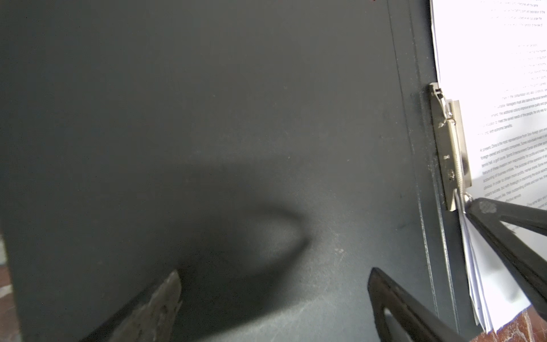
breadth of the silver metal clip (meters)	0.02
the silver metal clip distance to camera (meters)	0.15
